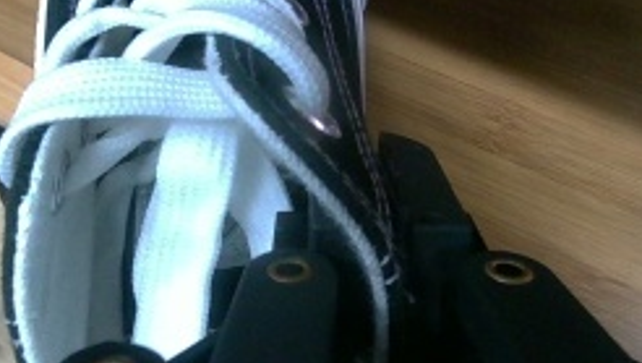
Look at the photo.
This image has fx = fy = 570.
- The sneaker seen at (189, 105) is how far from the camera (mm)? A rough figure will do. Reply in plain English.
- 87 millimetres from the camera.
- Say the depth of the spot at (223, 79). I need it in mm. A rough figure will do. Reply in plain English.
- It's 84 millimetres away.
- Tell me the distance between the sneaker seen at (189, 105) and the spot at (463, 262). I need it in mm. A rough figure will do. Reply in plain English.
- Somewhere around 46 millimetres.
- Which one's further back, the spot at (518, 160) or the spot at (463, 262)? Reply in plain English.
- The spot at (518, 160) is deeper.
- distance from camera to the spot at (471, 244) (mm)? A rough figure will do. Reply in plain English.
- Maybe 82 millimetres.
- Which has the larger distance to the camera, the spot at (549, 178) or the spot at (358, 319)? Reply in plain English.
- I think the spot at (549, 178).
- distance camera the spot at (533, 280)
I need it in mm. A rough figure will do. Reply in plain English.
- It's 73 millimetres away.
